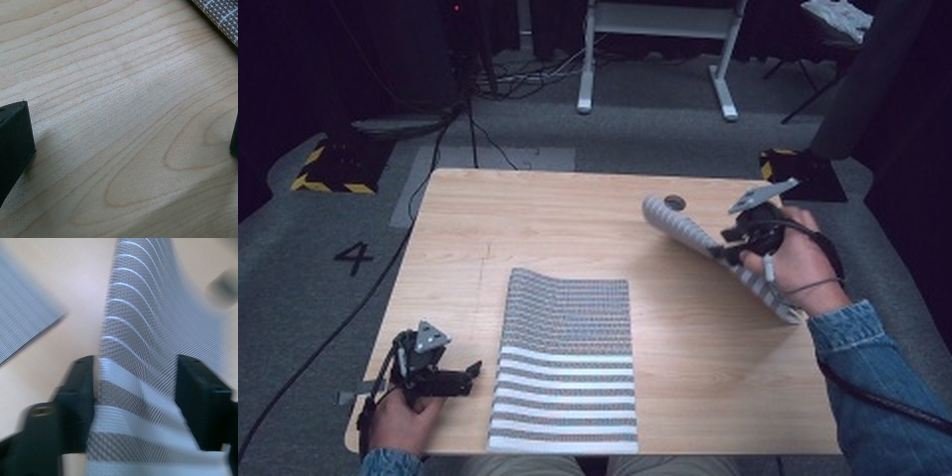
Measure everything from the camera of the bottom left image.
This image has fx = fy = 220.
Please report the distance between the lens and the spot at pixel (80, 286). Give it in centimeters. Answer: Somewhere near 32.2 cm.
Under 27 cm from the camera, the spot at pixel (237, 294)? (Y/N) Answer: N
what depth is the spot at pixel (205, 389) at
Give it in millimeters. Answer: Estimated at 77 mm.
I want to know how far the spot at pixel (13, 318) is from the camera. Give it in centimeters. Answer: It's roughly 28.6 cm from the lens.
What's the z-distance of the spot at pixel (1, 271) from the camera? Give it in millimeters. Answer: I'd say 309 mm.
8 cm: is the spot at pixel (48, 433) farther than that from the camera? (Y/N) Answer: N
